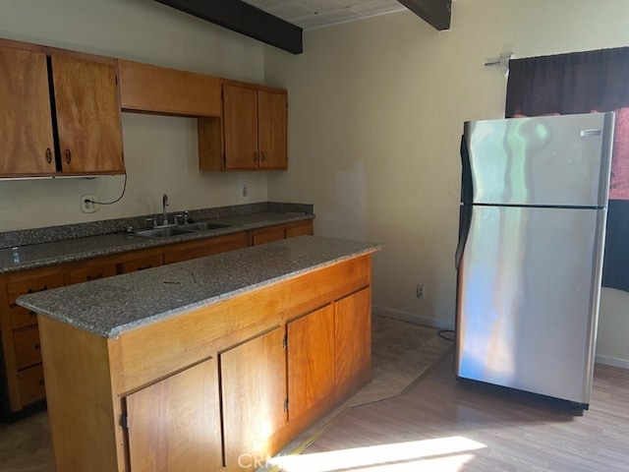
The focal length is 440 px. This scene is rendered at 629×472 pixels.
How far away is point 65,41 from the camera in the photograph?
308 cm

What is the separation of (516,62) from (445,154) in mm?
851

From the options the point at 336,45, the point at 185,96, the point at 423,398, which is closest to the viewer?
the point at 423,398

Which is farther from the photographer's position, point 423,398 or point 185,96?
point 185,96

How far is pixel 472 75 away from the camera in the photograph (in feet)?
11.5

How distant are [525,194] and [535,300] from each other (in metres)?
0.63

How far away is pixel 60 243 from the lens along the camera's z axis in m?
3.05

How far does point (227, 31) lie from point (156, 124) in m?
1.27

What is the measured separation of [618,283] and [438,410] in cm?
161

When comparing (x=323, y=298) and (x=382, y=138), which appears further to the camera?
(x=382, y=138)

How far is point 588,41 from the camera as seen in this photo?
3027 millimetres

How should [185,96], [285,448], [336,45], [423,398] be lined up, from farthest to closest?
[336,45] → [185,96] → [423,398] → [285,448]

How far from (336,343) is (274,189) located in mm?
2683

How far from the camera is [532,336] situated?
103 inches

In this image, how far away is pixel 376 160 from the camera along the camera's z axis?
4090mm

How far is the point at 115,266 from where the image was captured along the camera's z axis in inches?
113

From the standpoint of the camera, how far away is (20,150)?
8.47 ft

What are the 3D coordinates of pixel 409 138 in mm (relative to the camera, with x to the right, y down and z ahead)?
(841, -867, 3887)

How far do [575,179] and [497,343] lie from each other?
42.1 inches

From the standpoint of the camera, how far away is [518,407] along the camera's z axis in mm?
2652

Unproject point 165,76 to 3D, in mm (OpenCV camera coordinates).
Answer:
(-1139, -1222, 3354)

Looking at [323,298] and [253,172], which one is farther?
[253,172]

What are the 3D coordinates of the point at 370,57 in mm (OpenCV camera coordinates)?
(508, -1631, 4008)
